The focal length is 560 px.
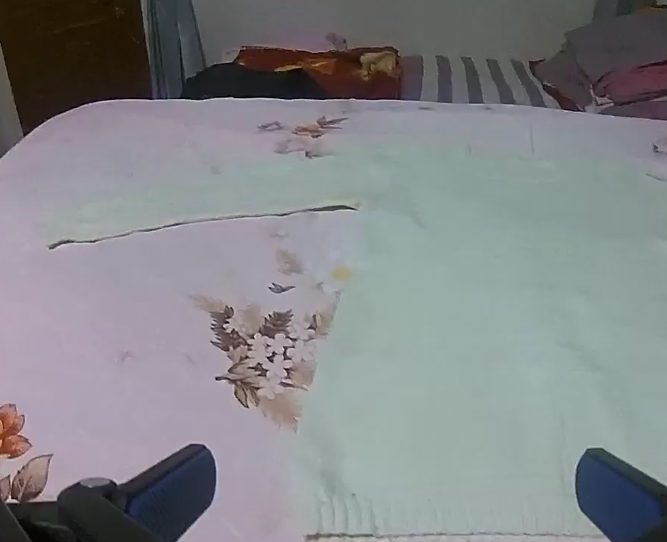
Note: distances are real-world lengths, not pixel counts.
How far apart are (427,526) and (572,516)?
9.9 cm

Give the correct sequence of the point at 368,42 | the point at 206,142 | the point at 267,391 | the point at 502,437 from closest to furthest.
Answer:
1. the point at 502,437
2. the point at 267,391
3. the point at 206,142
4. the point at 368,42

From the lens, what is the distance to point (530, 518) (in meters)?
0.322

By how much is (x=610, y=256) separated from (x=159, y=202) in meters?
0.526

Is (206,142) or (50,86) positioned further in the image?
(50,86)

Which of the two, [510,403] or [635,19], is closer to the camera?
[510,403]

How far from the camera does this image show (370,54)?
5.544ft

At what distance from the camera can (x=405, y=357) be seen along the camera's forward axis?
1.462ft

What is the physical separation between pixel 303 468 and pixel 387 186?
38.6 cm

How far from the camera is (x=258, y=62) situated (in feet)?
5.756

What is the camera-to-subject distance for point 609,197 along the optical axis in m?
0.625

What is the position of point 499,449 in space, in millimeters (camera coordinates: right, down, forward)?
(116, 126, 368)

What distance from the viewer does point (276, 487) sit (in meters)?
0.358

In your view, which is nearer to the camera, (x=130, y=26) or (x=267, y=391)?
(x=267, y=391)

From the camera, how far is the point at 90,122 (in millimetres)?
897

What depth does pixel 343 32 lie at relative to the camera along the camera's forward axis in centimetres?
214.5

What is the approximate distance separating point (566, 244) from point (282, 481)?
38.3 centimetres

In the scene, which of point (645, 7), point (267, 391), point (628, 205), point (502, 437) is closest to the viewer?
point (502, 437)

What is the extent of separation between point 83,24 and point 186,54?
22.98 inches

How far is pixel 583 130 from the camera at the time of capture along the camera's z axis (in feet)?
2.598

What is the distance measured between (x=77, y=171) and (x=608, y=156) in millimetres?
765

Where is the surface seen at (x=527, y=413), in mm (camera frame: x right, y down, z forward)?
(145, 106, 391)

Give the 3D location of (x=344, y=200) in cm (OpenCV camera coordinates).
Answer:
(1.2, -8.2, 64.1)
